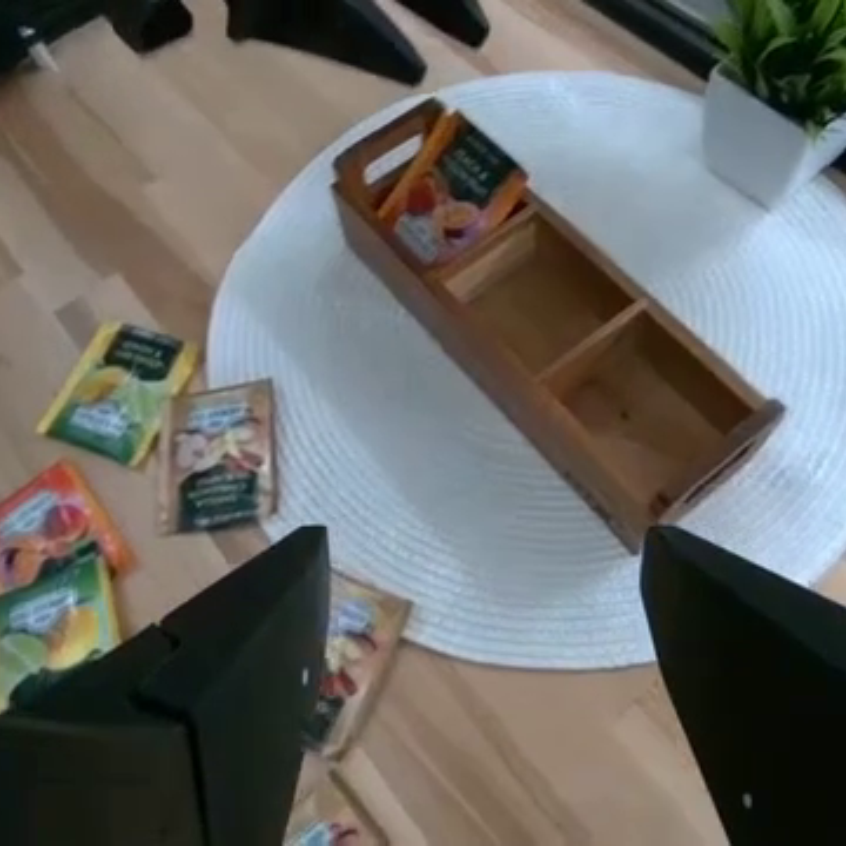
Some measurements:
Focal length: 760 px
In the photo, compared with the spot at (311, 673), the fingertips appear higher.
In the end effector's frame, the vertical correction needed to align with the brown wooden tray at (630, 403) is 7 centimetres down.
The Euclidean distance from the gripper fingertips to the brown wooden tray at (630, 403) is 29 centimetres.
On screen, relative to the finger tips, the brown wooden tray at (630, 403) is higher.
